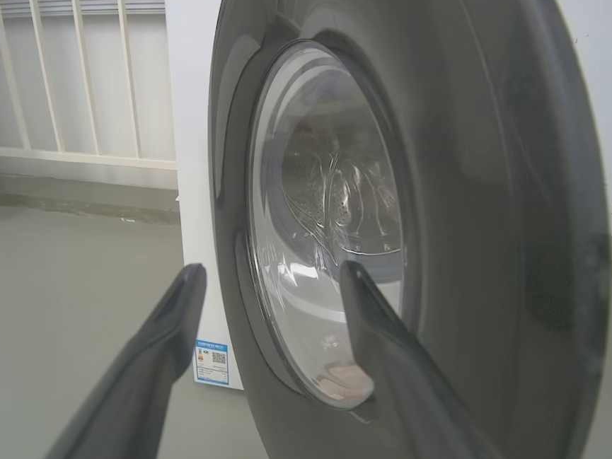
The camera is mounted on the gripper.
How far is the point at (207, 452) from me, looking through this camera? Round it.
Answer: That's 57 cm.
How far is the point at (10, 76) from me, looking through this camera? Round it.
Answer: That's 117 cm.
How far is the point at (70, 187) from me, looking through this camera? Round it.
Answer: That's 138 cm.
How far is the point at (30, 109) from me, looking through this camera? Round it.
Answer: That's 124 cm.
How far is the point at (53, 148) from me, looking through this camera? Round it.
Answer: That's 132 cm.
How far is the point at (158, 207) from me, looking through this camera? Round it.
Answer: That's 129 cm.
